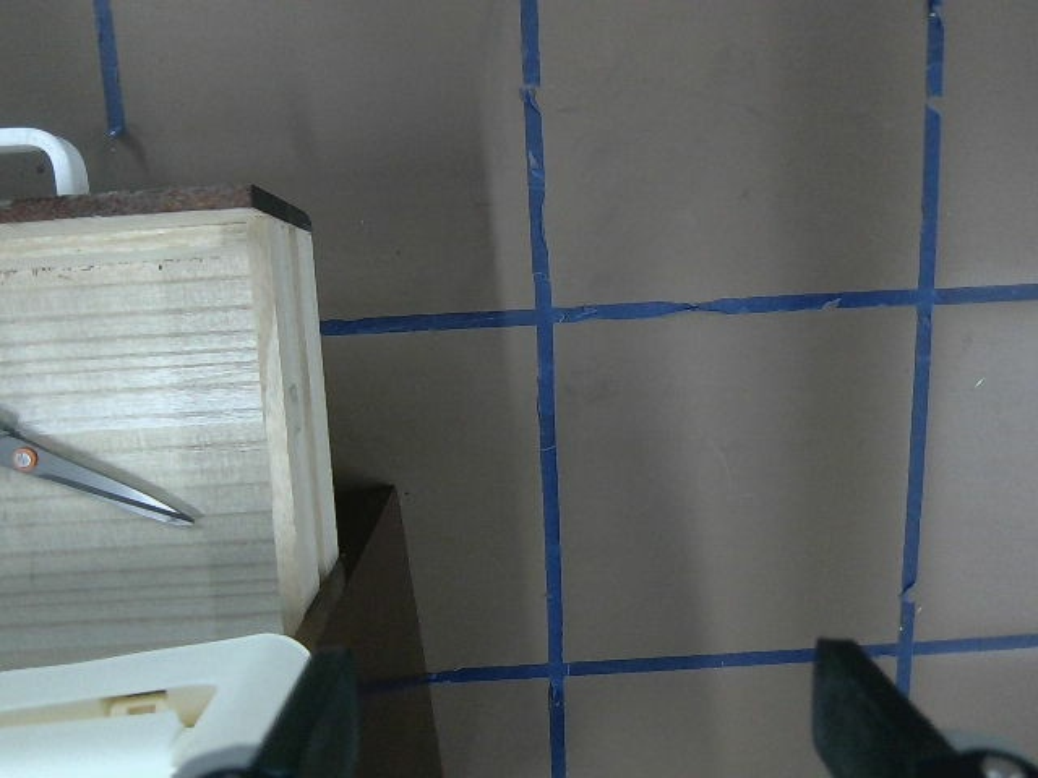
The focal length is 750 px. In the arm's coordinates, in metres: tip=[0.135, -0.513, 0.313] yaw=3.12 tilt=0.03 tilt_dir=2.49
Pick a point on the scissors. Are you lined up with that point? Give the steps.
Scissors: at (26, 457)
Going straight down, the gripper lands at: (531, 416)
Gap right in the picture ≈ -0.237 m
Gap up in the picture ≈ 0.008 m (measured in the arm's xy plane; from this camera angle, the point appears below the landing spot)
Picture right, in the arm's axes = (cos(yaw), sin(yaw)) = (cos(3.12), sin(3.12)) = (-1.000, 0.022)
Picture up, in the arm's axes = (-sin(yaw), cos(yaw)) = (-0.022, -1.000)
Move = gap right · picture right + gap up · picture up = -0.237 · (-1.000, 0.022) + 0.008 · (-0.022, -1.000) = (0.237, -0.013) m
Target = tip + move = (0.135, -0.513) + (0.237, -0.013) = (0.372, -0.526) m
Length of the move = √(0.237² + (-0.013)²) = 0.237 m
Lined up (within 0.02 m)? 0.237 ≥ 0.02, so no
